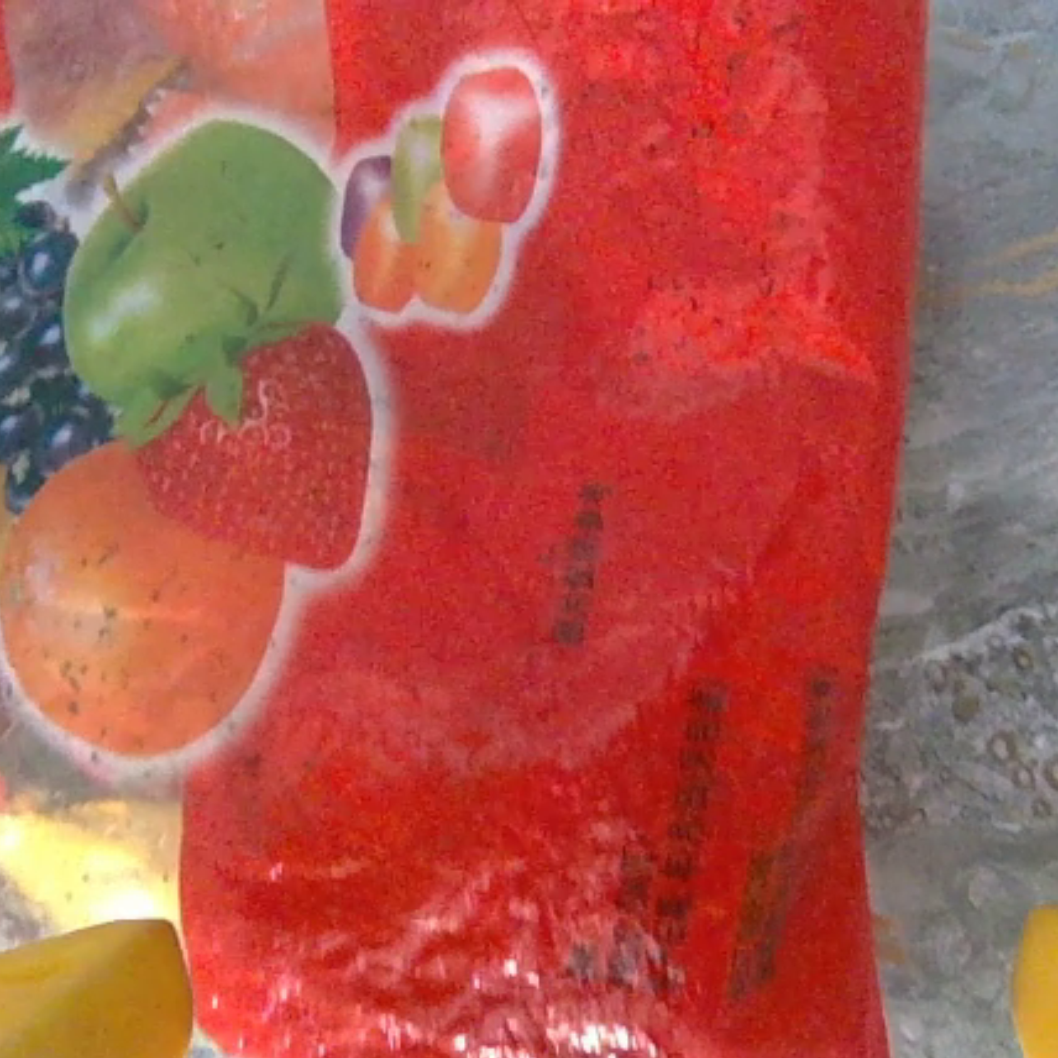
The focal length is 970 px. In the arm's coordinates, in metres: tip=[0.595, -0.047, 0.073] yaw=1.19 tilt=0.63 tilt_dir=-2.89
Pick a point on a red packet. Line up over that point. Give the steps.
Red packet: pixel (349, 421)
Spot straight below the gripper: (602, 959)
Error right in the image ≈ -0.023 m
Error up in the image ≈ 0.053 m
Image right, in the arm's axes = (cos(yaw), sin(yaw)) = (cos(1.19), sin(1.19)) = (0.372, 0.928)
Image up, in the arm's axes = (-sin(yaw), cos(yaw)) = (-0.928, 0.372)
Move = error right · image right + error up · image up = -0.023 · (0.372, 0.928) + 0.053 · (-0.928, 0.372) = (-0.058, -0.002) m
Goal = tip + move = (0.595, -0.047) + (-0.058, -0.002) = (0.537, -0.049) m
Distance to move = √((-0.058)² + (-0.002)²) = 0.058 m
Lined up before moving (within 0.02 m)? 0.058 ≥ 0.02, so no
